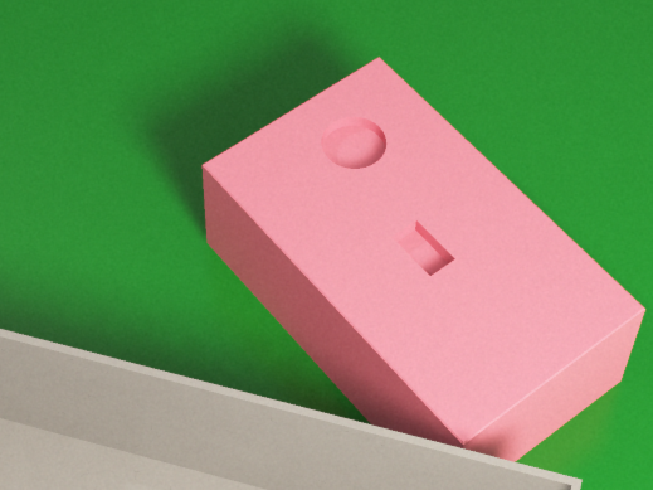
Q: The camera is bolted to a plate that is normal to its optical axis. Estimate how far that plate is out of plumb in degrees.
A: 56
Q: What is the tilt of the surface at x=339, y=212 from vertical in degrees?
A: 90
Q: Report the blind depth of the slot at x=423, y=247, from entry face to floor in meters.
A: 0.005
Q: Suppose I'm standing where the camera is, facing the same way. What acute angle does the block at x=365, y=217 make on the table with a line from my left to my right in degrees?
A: 51
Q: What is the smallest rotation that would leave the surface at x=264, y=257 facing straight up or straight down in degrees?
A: 90
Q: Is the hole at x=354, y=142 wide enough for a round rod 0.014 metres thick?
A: Yes.
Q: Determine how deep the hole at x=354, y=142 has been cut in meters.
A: 0.005
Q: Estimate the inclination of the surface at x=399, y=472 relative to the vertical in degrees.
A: 0
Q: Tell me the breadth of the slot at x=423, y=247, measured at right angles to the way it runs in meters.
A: 0.010
